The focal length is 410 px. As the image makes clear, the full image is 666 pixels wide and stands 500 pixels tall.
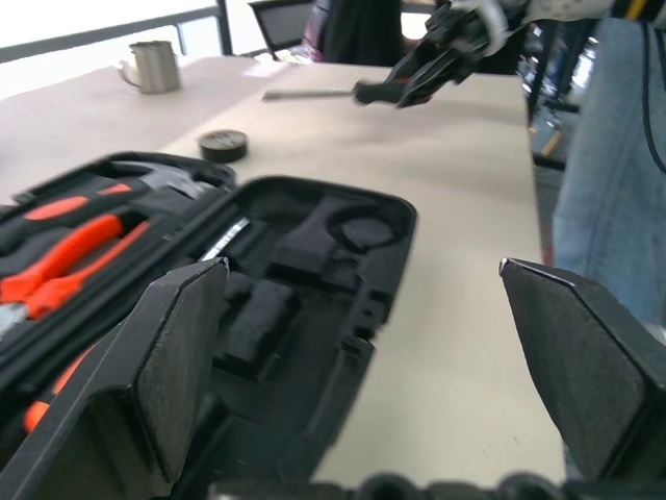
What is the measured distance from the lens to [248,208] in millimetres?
311

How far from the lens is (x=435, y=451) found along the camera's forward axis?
6.77 inches

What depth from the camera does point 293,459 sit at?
145mm

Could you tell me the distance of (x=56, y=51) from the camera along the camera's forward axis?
891 mm

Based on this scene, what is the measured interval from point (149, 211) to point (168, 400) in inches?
10.16

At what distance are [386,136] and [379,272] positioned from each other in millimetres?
269

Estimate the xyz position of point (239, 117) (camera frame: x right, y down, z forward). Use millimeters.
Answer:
(-121, -177, 534)

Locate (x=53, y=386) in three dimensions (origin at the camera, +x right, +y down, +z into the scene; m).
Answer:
(-0.123, 0.059, 0.180)

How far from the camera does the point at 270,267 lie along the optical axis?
0.835ft

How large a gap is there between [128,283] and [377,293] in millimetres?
135

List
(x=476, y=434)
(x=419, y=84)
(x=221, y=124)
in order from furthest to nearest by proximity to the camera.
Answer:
(x=221, y=124) → (x=419, y=84) → (x=476, y=434)

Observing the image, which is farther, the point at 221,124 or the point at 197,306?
the point at 221,124

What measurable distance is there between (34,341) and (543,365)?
0.700 ft

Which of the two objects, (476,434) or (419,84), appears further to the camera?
(419,84)

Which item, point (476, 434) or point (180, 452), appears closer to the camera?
point (180, 452)

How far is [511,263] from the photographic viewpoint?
9.9 cm

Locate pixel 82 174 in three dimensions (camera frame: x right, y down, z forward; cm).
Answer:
(-21.2, -6.7, 34.5)

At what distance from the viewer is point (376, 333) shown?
0.20 m

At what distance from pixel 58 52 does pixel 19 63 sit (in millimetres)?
87

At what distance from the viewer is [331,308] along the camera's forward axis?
0.23 m

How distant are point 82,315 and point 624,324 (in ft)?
0.73

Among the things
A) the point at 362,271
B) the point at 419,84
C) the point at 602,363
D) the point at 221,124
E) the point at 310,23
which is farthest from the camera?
the point at 310,23

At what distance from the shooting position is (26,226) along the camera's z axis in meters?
0.27
